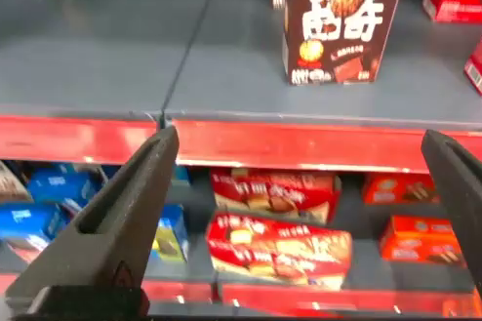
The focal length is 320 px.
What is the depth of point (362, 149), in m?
0.27
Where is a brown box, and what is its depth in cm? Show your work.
Pixel: (345, 21)
Edge pixels: (284, 29), (389, 29)
Size in pixels = 389 - 284 = 105 px
Actual size ~ 9.1 cm
Distance = focal length * actual size / size in pixels = 320 * 9.1 / 105 = 27.7 cm
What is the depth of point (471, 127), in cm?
27.5
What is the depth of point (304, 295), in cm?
56.7
